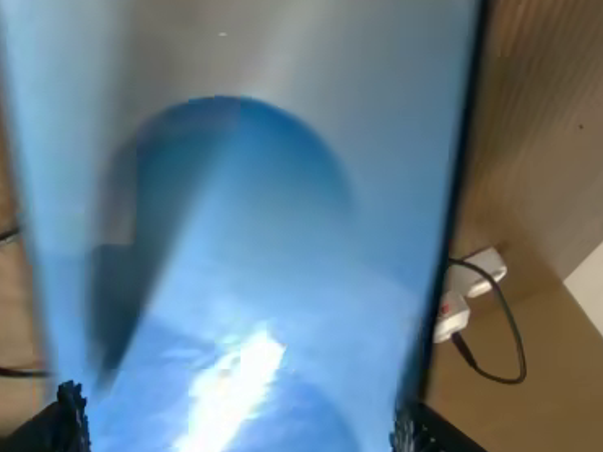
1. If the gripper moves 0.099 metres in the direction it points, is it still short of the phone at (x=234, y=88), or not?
yep
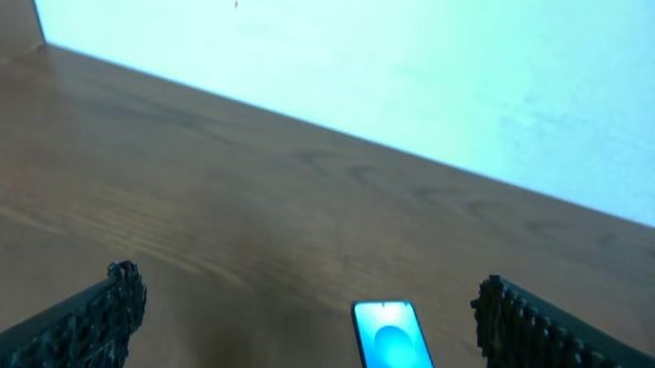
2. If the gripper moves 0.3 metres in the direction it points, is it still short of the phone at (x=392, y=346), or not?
nope
